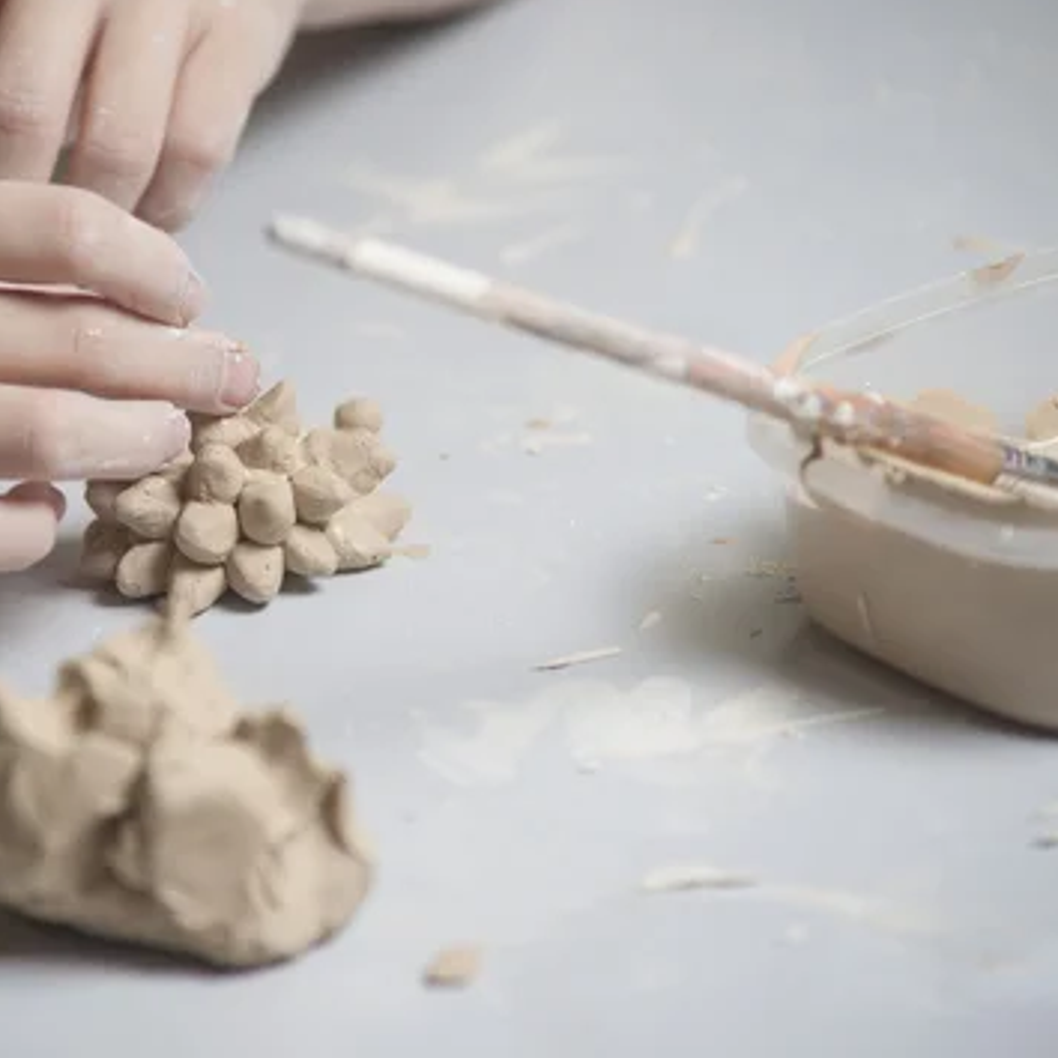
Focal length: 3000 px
The paintbrush at (694, 366) and the lump of clay at (162, 811) sit about 14.4 centimeters from each other.
The estimated distance from point (617, 694) to the clay crumb at (691, 880) is 5.9 centimeters.
Between point (736, 246) and the lump of clay at (162, 811), the one closer to the camera is the lump of clay at (162, 811).
Point (318, 650) lies at a distance from point (865, 422) of about 12.3 centimeters.
The depth of the clay crumb at (691, 880) is 56.2 centimeters.
The image puts the paintbrush at (694, 366) at a depth of 59.3 centimeters.
